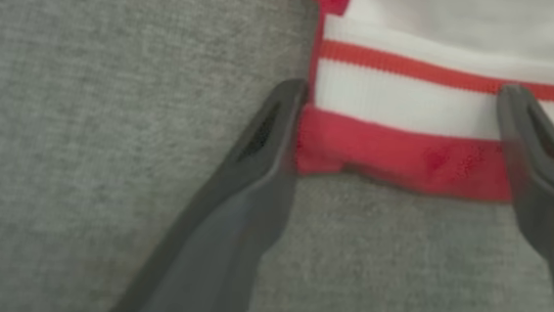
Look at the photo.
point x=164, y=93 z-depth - 9.3 cm
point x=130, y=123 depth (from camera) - 9.2 cm
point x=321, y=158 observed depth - 9.5 cm
